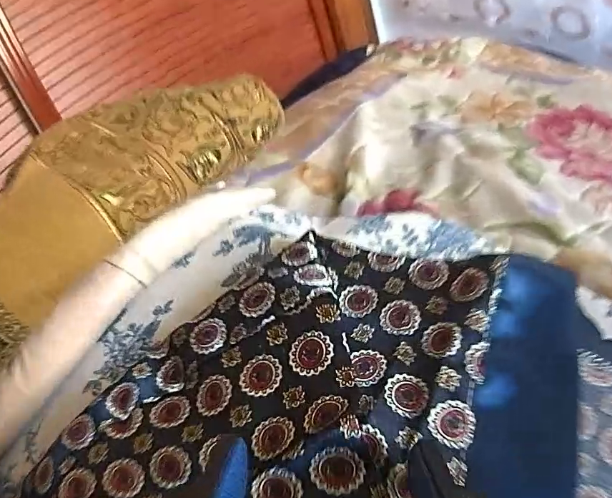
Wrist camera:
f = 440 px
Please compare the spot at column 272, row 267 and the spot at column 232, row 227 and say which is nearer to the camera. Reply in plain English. Of the spot at column 272, row 267 and the spot at column 232, row 227, the camera is closer to the spot at column 272, row 267.
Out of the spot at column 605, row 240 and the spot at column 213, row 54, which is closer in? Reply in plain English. Of the spot at column 213, row 54 and the spot at column 605, row 240, the one nearer the lens is the spot at column 605, row 240.
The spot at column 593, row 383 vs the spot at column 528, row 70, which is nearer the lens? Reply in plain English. Of the two, the spot at column 593, row 383 and the spot at column 528, row 70, the one nearest the camera is the spot at column 593, row 383.
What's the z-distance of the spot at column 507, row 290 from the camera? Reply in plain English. Looking through the camera, the spot at column 507, row 290 is about 14.3 cm away.
